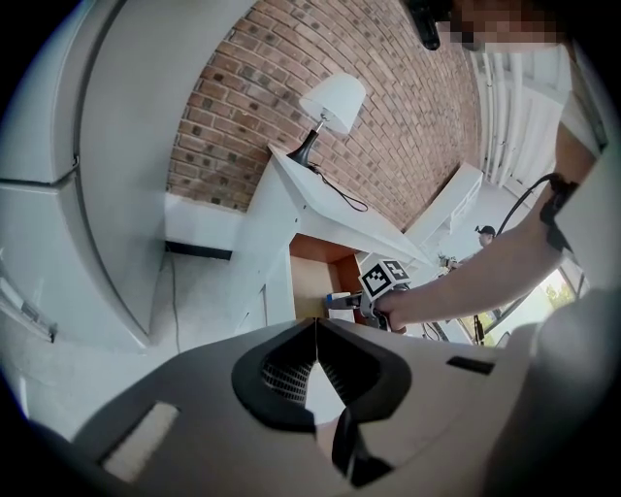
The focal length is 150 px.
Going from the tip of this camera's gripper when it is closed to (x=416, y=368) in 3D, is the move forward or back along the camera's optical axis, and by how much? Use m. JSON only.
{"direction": "back", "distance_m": 0.070}

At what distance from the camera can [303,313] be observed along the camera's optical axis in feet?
1.292

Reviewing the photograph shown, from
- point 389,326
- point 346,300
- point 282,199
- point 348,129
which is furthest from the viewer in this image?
point 348,129

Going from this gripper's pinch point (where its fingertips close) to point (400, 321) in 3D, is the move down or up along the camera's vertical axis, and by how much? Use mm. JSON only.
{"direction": "down", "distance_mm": 92}

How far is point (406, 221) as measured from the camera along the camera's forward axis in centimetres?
163.9

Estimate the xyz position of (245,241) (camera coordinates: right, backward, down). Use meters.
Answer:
(-0.307, -0.622, -0.029)

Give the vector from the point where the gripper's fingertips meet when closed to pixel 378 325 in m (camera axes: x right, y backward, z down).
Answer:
(0.125, -0.154, 0.106)

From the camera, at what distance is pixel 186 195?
1.902ft

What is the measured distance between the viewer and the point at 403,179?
1.093 meters

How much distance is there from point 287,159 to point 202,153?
435 mm

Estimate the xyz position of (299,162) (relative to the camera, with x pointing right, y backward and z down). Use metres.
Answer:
(-0.053, -0.508, -0.323)

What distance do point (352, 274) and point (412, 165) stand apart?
1.174m

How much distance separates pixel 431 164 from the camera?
3.537 feet

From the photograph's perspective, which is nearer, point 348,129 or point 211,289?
point 348,129

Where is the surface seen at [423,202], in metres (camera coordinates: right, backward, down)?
(1.331, -1.489, -0.550)

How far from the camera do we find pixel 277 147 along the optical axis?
2.031 feet

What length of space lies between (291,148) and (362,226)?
0.623 metres

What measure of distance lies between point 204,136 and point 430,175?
1.852 meters

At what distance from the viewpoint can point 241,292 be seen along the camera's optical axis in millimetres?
562

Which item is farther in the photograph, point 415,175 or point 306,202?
point 415,175

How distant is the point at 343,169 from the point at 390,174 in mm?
452

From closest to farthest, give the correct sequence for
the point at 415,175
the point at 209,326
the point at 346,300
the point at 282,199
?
1. the point at 346,300
2. the point at 282,199
3. the point at 209,326
4. the point at 415,175

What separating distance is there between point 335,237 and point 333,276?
0.790 ft

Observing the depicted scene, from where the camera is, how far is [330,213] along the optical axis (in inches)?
8.56

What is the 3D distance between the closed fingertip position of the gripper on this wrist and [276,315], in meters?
0.256

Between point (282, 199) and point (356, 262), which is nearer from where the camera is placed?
point (282, 199)

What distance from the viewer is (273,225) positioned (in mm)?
388
